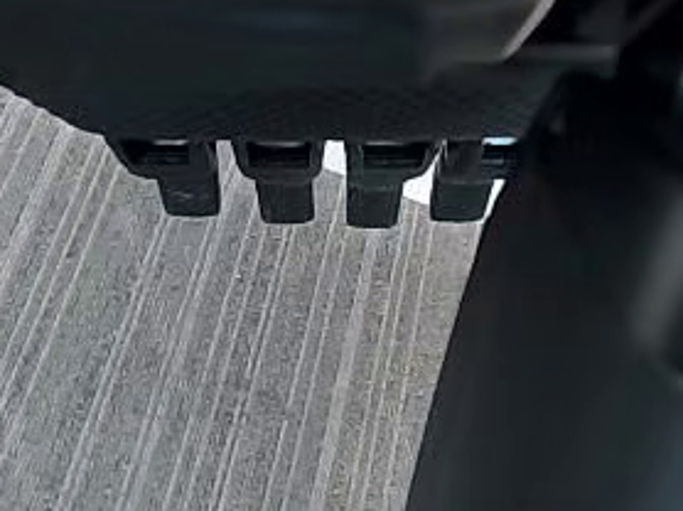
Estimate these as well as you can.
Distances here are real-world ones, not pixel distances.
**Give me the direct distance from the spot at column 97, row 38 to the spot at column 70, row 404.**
about 59.0 centimetres

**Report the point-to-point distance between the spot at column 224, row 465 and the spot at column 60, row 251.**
about 24.2 centimetres

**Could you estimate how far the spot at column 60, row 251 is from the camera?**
about 65.4 centimetres

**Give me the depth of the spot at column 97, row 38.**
about 5.9 centimetres

